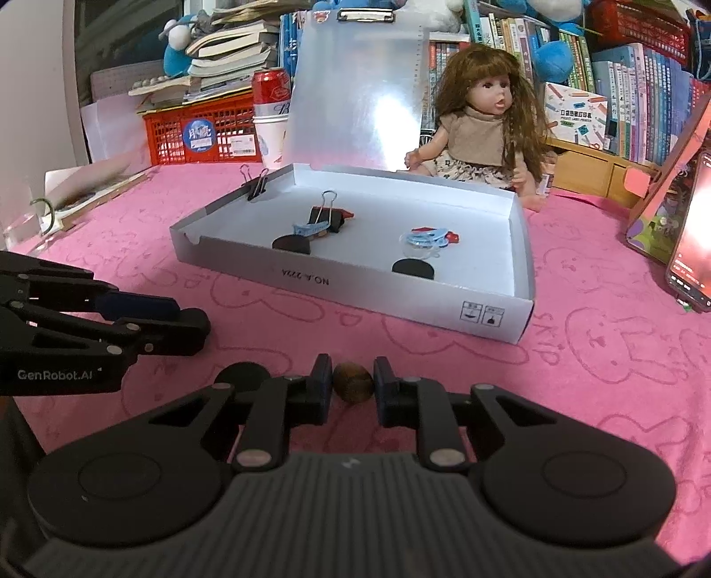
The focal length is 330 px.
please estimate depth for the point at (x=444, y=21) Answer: about 42.3 cm
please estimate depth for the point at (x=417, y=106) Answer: about 45.8 cm
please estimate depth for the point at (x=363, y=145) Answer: about 48.9 cm
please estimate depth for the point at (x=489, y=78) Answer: about 35.3 cm
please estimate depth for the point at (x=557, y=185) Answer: about 46.3 cm
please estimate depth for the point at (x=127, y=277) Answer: about 26.7 cm
